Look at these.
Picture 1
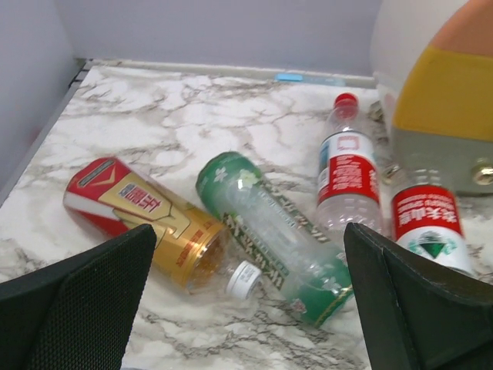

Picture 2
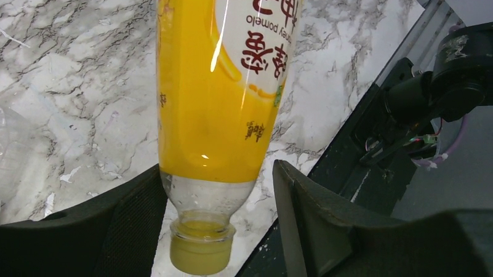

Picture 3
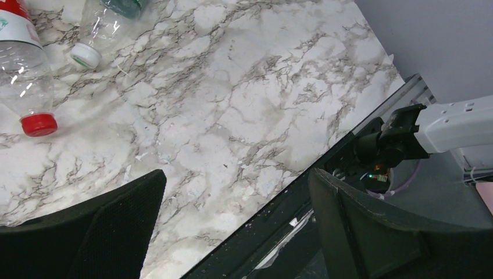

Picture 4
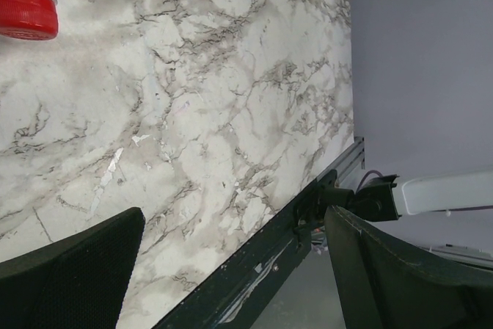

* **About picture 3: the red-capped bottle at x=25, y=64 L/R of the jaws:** left
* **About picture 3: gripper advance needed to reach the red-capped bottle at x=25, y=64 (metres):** 0.18
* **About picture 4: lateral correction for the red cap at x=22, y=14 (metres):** 0.11 to the left
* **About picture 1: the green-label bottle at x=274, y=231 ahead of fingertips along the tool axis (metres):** 0.07
